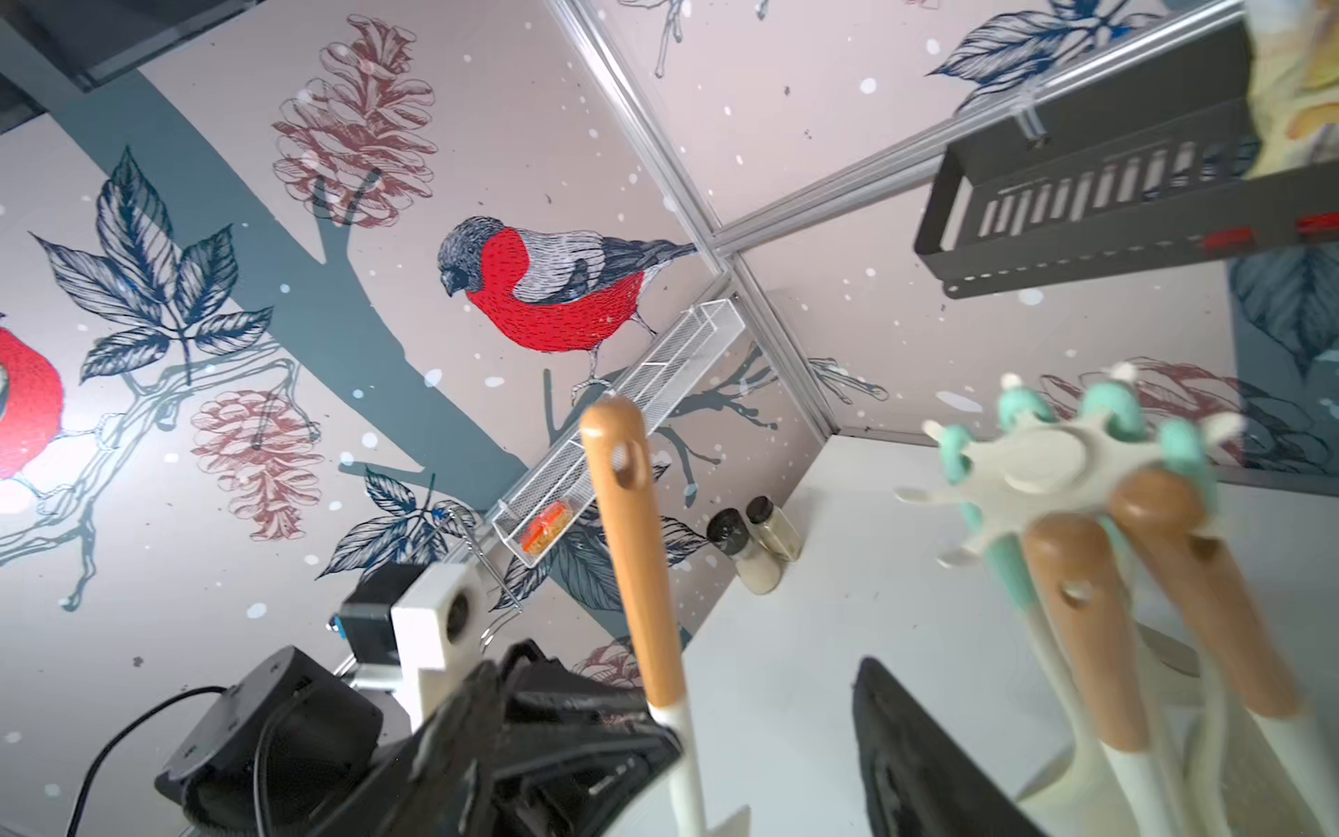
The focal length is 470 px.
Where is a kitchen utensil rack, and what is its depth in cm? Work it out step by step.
Location: (1113, 190)
Edges: (1104, 76), (1138, 270)
Size in the image = √((1138 − 1104)² + (270 − 76)²) = 197 px
Physical size ≈ 14.2 cm
Distance from the camera = focal length × physical size / size in the image = 470 × 14.2 / 197 = 33.9 cm
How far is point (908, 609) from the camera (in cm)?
58.9
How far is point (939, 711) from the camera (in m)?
0.494
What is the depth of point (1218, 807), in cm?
23.6
